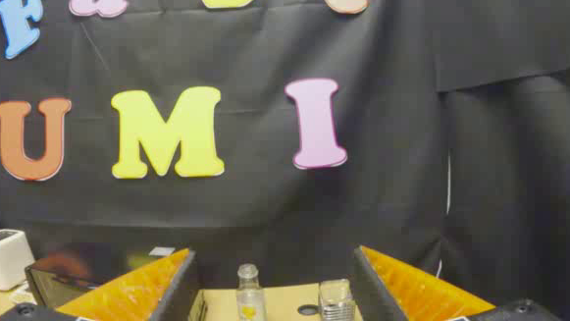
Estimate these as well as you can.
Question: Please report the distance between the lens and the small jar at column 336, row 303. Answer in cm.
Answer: 63.5 cm

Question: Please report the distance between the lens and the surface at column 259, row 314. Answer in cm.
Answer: 61.9 cm

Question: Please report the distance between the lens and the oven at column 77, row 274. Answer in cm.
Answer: 50.6 cm

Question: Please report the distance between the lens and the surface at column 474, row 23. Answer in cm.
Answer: 77.1 cm

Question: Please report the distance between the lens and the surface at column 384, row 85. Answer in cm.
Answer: 100.3 cm

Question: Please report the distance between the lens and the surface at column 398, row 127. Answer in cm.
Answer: 99.9 cm

